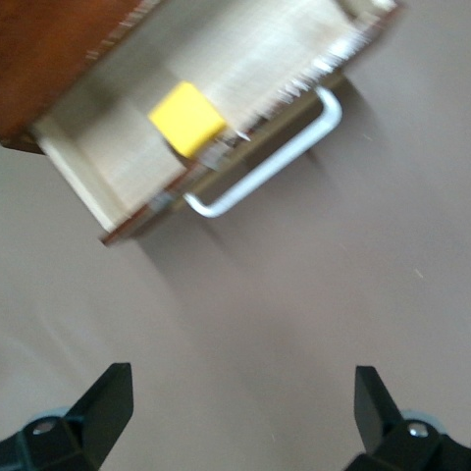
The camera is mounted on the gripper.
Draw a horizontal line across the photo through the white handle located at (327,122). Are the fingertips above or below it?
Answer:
The fingertips appear below the white handle located at (327,122) in the photo.
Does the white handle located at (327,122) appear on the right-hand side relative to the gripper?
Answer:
yep
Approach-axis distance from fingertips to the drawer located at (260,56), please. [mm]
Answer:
Close to 243 mm.
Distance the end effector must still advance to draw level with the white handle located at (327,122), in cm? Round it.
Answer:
Approximately 21 cm.
